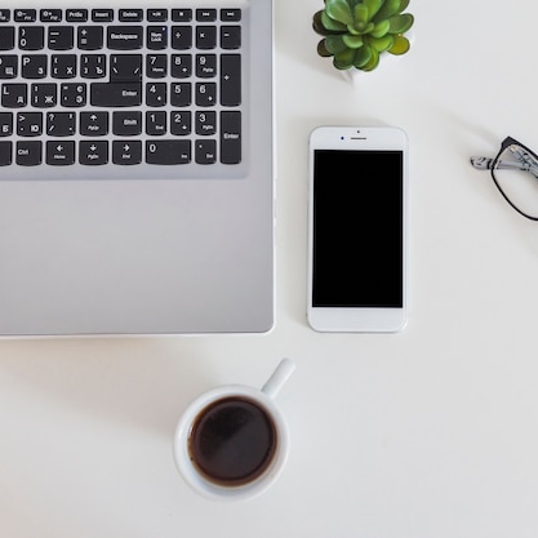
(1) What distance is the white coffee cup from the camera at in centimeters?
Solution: 63.3cm
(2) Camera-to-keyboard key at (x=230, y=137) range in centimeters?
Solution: 64.9cm
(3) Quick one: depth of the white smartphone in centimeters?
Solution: 68.3cm
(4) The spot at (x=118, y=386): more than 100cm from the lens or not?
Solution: No
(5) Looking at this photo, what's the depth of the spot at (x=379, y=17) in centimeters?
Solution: 63.9cm
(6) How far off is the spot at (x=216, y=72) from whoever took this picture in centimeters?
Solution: 65.0cm
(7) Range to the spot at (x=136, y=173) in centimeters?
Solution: 64.9cm
